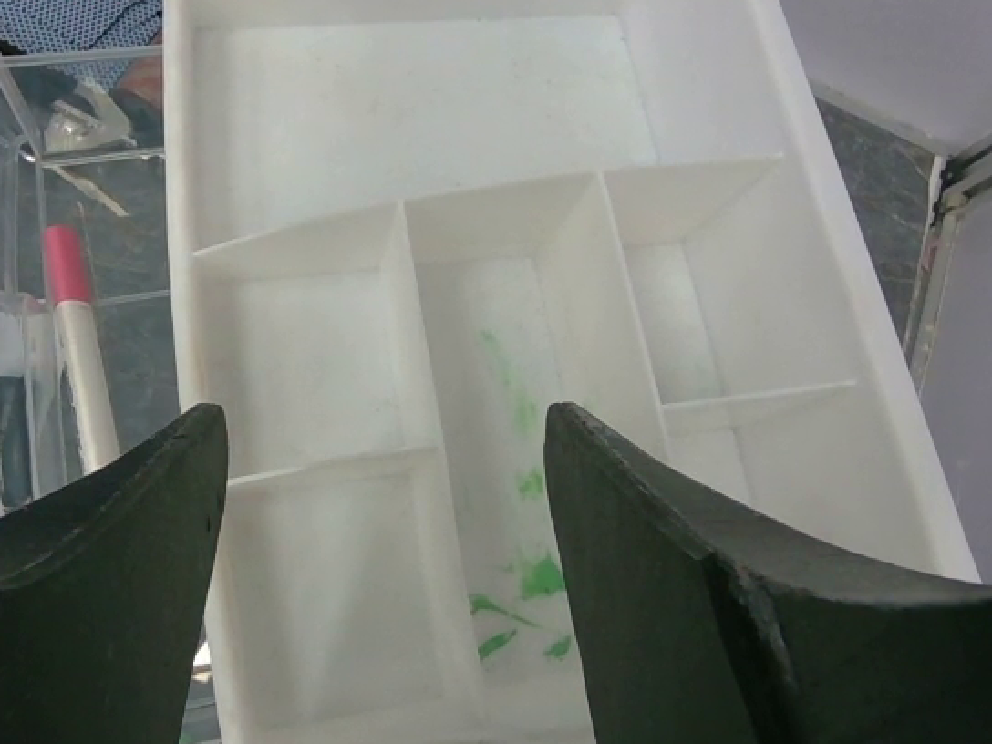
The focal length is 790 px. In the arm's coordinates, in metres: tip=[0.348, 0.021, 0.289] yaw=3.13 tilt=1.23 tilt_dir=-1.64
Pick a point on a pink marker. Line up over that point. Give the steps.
Pink marker: pixel (72, 298)
Where the gripper would land: (355, 469)
Offset right in the image ≈ -0.096 m
Offset up in the image ≈ 0.070 m
Image right, in the arm's axes = (cos(yaw), sin(yaw)) = (cos(3.13), sin(3.13)) = (-1.000, 0.012)
Image up, in the arm's axes = (-sin(yaw), cos(yaw)) = (-0.012, -1.000)
Move = offset right × image right + offset up × image up = -0.096 × (-1.000, 0.012) + 0.070 × (-0.012, -1.000) = (0.095, -0.071) m
New position = tip + move = (0.348, 0.021) + (0.095, -0.071) = (0.443, -0.050) m
Distance to move = √(0.095² + (-0.071)²) = 0.119 m
Lined up already (within 0.02 m)? 0.119 ≥ 0.02, so no
